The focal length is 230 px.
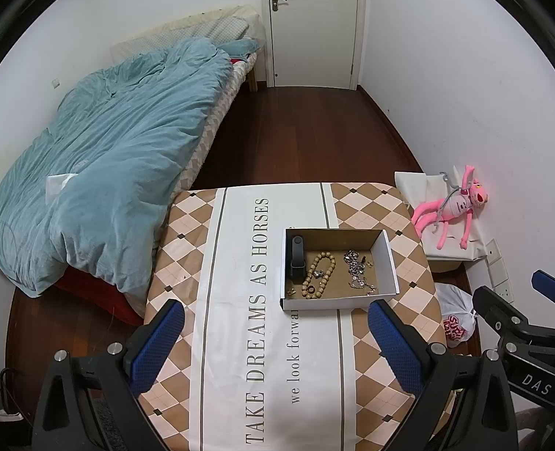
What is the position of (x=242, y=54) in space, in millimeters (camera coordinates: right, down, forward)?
(-248, -1242, 1272)

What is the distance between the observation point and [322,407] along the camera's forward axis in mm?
259

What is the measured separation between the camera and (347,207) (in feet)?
1.58

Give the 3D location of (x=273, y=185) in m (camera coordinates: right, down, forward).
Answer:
(-0.010, -0.094, 0.527)

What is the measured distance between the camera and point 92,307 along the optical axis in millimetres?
773

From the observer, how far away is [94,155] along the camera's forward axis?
0.53m

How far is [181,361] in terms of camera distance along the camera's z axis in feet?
0.99

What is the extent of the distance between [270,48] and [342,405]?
7.914 feet

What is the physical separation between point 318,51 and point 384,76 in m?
0.73

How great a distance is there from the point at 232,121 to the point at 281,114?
15.06 inches

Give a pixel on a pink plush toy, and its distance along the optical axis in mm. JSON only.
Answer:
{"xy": [453, 213], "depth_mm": 705}

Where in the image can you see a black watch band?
[298, 257]

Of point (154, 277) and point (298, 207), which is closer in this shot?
point (154, 277)

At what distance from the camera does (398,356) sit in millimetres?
73

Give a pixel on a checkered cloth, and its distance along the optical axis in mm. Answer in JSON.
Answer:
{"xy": [185, 250], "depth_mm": 431}

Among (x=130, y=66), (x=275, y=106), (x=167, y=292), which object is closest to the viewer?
(x=167, y=292)

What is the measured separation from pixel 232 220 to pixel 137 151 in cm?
28.0

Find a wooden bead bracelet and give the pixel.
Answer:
(319, 274)

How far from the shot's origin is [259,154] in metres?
1.32

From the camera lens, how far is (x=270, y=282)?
38.9 cm

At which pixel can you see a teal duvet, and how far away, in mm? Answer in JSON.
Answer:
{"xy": [108, 162], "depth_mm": 374}

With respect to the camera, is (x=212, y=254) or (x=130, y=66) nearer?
(x=212, y=254)

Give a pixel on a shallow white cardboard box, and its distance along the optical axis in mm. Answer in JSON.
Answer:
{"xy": [389, 259], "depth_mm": 333}
